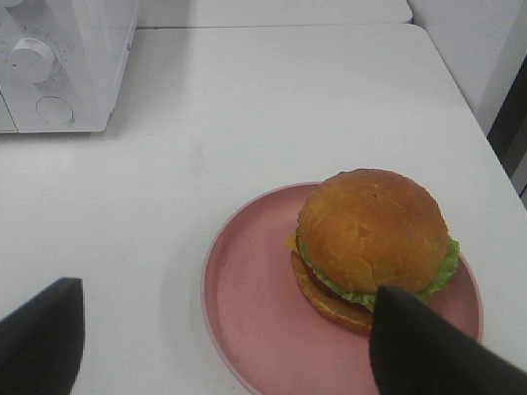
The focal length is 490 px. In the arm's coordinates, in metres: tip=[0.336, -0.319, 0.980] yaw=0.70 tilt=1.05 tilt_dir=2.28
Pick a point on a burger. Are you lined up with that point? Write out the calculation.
Burger: pixel (373, 246)
Where the gripper would land if lowered straight down: below the image
Error right in the image ≈ 0.093 m
Error up in the image ≈ 0.119 m
Image right, in the arm's axes = (cos(yaw), sin(yaw)) = (cos(0.70), sin(0.70)) = (0.765, 0.644)
Image up, in the arm's axes = (-sin(yaw), cos(yaw)) = (-0.644, 0.765)
Move = error right × image right + error up × image up = 0.093 × (0.765, 0.644) + 0.119 × (-0.644, 0.765) = (-0.005, 0.151) m
Target = tip + move = (0.336, -0.319) + (-0.005, 0.151) = (0.331, -0.168) m
Length of the move = √((-0.005)² + 0.151²) = 0.151 m
Lined up (within 0.02 m)? 0.151 ≥ 0.02, so no
